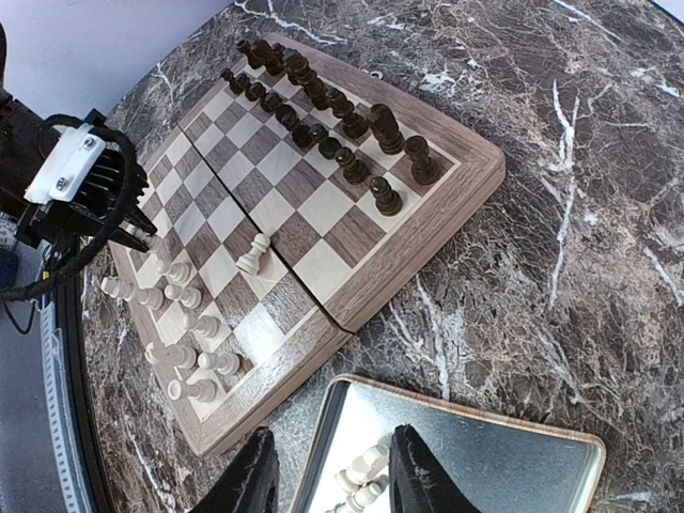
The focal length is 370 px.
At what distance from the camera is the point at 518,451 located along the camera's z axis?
0.166 meters

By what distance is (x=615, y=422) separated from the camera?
0.147m

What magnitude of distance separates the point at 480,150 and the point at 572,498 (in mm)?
213

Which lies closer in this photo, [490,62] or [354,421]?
[354,421]

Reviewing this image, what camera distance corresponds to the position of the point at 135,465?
0.274 m

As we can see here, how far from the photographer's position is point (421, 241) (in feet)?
0.666

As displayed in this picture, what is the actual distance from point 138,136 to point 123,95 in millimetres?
222

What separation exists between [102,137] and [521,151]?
0.839ft

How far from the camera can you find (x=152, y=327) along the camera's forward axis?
0.908ft

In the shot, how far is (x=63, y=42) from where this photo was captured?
1.393 ft

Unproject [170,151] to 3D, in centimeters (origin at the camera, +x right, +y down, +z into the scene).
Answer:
(-16.6, -10.9, 34.1)

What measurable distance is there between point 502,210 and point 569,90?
4.56 inches

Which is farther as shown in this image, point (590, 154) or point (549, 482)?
point (590, 154)

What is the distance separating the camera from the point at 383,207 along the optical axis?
21.1 centimetres

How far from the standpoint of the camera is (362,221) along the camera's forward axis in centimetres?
22.3

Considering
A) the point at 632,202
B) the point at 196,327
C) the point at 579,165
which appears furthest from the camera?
the point at 196,327

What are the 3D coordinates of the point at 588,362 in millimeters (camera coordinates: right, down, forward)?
(143, 59, 165)

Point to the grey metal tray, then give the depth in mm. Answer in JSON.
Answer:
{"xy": [514, 470], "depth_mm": 163}
